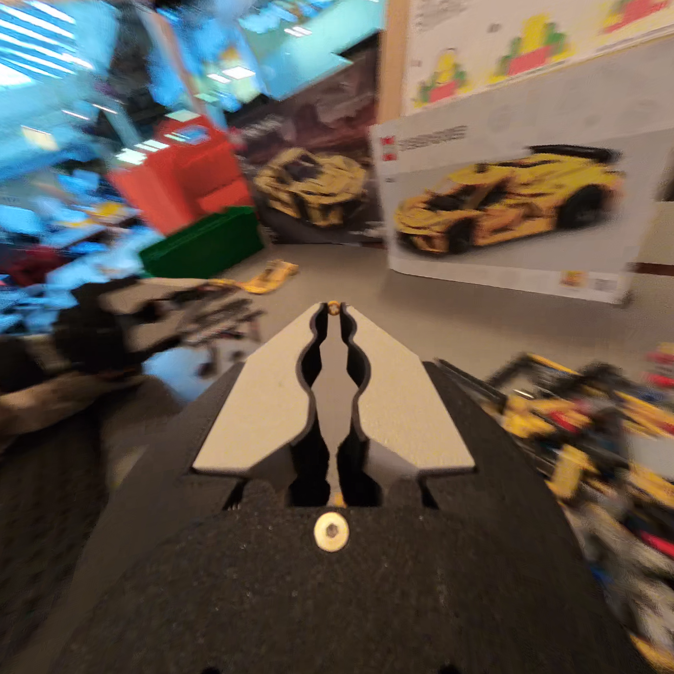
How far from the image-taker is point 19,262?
2352 mm

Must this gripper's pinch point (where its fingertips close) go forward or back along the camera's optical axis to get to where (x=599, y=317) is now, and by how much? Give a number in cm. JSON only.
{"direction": "forward", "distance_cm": 11.3}

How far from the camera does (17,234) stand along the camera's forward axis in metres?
2.90

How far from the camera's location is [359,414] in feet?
0.25

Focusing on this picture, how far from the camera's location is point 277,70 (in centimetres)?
452.9

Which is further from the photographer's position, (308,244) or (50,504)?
(308,244)

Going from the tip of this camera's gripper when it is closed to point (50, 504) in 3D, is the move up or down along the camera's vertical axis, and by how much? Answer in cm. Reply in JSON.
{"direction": "down", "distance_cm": 17.4}

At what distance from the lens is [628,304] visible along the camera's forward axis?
0.27 m

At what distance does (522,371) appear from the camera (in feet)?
0.81

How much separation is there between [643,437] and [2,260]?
3757mm

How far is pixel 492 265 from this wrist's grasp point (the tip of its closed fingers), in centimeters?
26.7

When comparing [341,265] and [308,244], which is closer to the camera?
[341,265]

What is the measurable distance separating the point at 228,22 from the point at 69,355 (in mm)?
6680

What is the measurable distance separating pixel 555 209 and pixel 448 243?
0.364 ft

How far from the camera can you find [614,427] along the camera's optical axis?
17.6 cm

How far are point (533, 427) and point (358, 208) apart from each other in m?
0.46

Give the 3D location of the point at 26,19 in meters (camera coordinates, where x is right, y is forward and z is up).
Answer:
(-3.880, 3.538, 3.968)

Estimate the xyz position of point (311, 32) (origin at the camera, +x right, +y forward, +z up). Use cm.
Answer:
(-35.5, 394.6, 424.9)

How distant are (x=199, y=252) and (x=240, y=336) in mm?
335

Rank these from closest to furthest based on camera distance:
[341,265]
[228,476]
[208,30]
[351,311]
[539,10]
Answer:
1. [228,476]
2. [351,311]
3. [539,10]
4. [341,265]
5. [208,30]

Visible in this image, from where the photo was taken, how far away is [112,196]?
10.802 ft

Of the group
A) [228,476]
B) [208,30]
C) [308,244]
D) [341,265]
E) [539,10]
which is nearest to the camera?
[228,476]

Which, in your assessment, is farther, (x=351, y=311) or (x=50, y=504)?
(x=50, y=504)

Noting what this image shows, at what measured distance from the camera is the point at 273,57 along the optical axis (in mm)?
4445

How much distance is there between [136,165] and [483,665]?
105.0 centimetres

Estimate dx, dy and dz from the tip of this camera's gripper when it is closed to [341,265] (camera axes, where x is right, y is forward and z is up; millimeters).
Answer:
(8, 373, 117)

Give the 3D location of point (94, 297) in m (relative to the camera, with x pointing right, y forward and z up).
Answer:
(-0.242, 0.282, 0.040)
